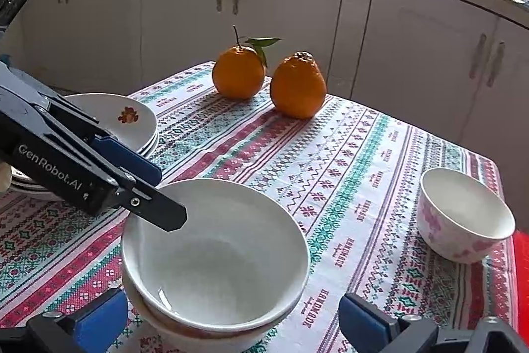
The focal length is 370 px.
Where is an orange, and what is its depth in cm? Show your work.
Location: (297, 88)
Endpoints: (283, 60), (311, 117)
Size in the image = √((311 − 283)² + (117 − 60)²) = 64 px
Physical size ≈ 8.8 cm
Distance from the camera = focal length × physical size / size in the image = 370 × 8.8 / 64 = 50.9 cm
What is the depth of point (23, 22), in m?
1.53
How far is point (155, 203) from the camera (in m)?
0.19
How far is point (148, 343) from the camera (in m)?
0.23
